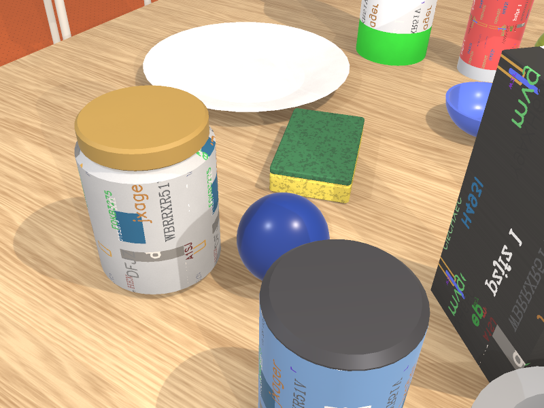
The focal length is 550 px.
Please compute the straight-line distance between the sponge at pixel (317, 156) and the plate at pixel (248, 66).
about 22.7 cm
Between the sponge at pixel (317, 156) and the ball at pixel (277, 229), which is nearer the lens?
the ball
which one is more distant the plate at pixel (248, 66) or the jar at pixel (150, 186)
the plate
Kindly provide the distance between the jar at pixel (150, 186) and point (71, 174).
about 20.0 cm
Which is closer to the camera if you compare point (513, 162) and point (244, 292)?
point (513, 162)
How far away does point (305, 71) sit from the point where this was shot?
about 64.2 cm
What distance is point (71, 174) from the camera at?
about 48.5 cm
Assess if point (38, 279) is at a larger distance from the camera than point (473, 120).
no
